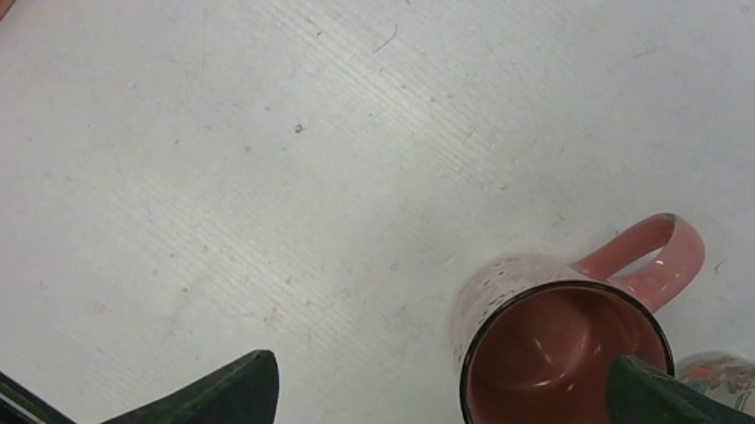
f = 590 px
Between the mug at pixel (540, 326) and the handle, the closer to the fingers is the handle.
